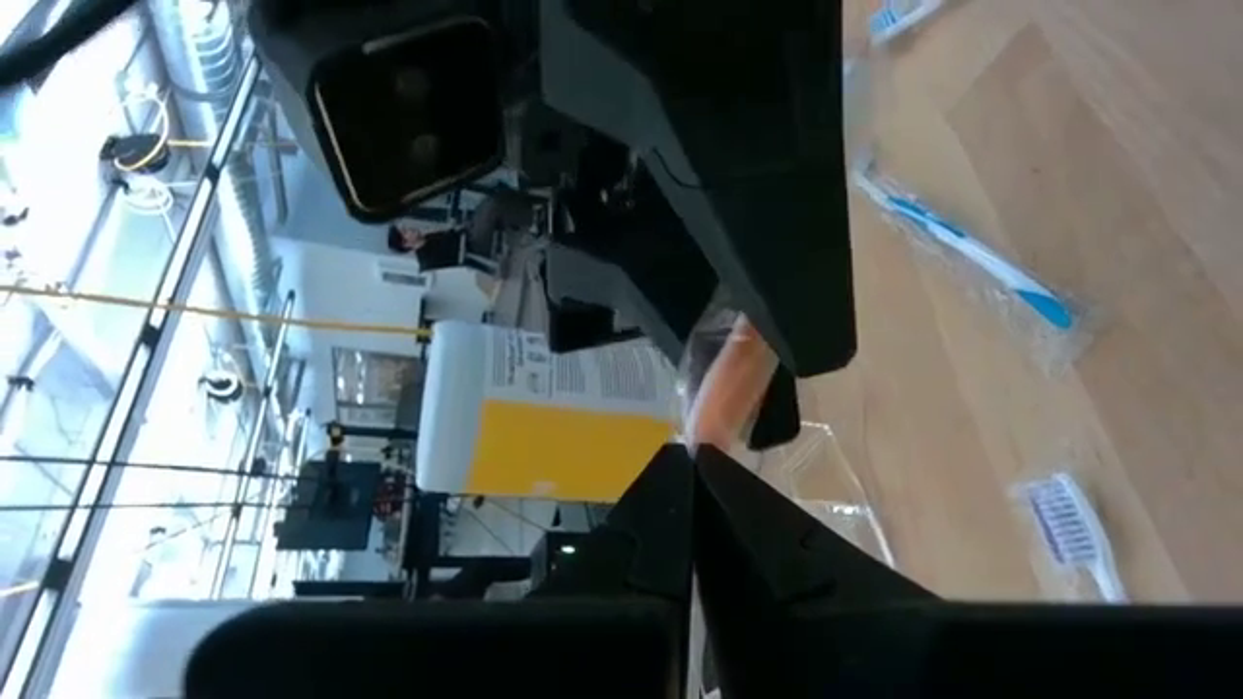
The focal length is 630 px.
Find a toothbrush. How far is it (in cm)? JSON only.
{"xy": [1073, 532], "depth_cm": 20.4}
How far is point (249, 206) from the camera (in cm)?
470.7
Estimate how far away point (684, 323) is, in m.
0.139
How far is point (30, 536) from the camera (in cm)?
301.3
